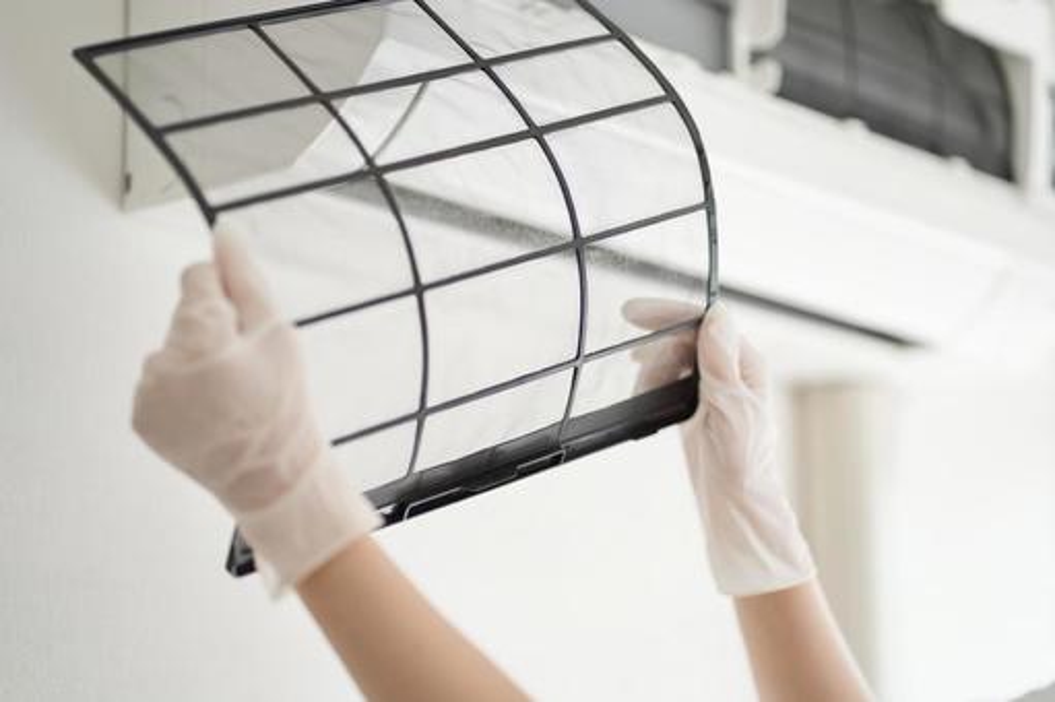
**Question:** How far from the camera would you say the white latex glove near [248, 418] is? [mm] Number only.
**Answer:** 1127

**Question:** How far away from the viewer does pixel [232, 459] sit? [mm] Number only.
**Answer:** 1136

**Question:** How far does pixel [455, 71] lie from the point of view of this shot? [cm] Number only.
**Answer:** 128.2

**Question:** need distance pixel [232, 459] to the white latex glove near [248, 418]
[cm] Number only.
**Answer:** 2.6

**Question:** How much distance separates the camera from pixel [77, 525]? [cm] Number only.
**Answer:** 148.6

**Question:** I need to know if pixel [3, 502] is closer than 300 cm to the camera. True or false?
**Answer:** true

